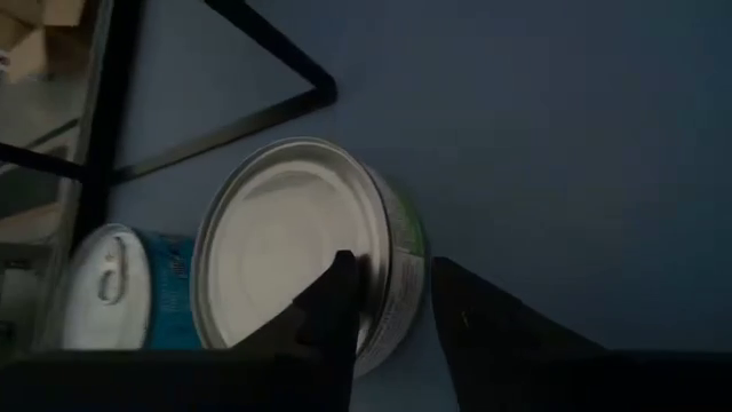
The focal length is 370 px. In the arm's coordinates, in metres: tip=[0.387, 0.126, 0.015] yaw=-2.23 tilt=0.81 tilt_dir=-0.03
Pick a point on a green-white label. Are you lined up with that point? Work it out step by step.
Green-white label: at (406, 261)
Going straight down, the gripper lands at: (402, 274)
Error right in the image ~ 0.006 m
Error up in the image ~ 0.002 m
Image right, in the arm's axes = (cos(yaw), sin(yaw)) = (cos(-2.23), sin(-2.23)) = (-0.612, -0.790)
Image up, in the arm's axes = (-sin(yaw), cos(yaw)) = (0.790, -0.612)
Move = error right * image right + error up * image up = 0.006 * (-0.612, -0.790) + 0.002 * (0.790, -0.612) = (-0.002, -0.006) m
Target = tip + move = (0.387, 0.126) + (-0.002, -0.006) = (0.385, 0.120) m
Distance to move = sqrt((-0.002)**2 + (-0.006)**2) = 0.006 m
Lined up (within 0.02 m)? 0.006 < 0.02, so yes
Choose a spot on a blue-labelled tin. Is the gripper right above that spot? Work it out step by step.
Blue-labelled tin: at (126, 303)
Going straight down, the gripper lands at: (402, 274)
Error right in the image ~ -0.122 m
Error up in the image ~ -0.007 m
Image right, in the arm's axes = (cos(yaw), sin(yaw)) = (cos(-2.23), sin(-2.23)) = (-0.612, -0.790)
Image up, in the arm's axes = (-sin(yaw), cos(yaw)) = (0.790, -0.612)
Move = error right * image right + error up * image up = -0.122 * (-0.612, -0.790) + (-0.007) * (0.790, -0.612) = (0.069, 0.101) m
Target = tip + move = (0.387, 0.126) + (0.069, 0.101) = (0.456, 0.227) m
Distance to move = sqrt(0.069**2 + 0.101**2) = 0.122 m
Lined up (within 0.02 m)? 0.122 >= 0.02, so no
